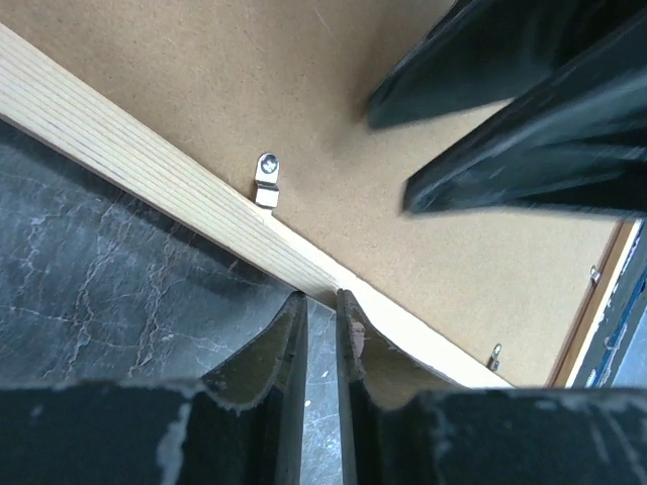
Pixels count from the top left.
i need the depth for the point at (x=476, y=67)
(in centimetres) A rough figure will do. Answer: 13 centimetres
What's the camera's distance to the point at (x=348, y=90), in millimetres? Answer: 144 millimetres
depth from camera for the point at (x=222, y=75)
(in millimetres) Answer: 117 millimetres
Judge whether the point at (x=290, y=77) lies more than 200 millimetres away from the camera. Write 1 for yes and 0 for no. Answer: 0
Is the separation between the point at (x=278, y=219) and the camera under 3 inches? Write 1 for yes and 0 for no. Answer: 0
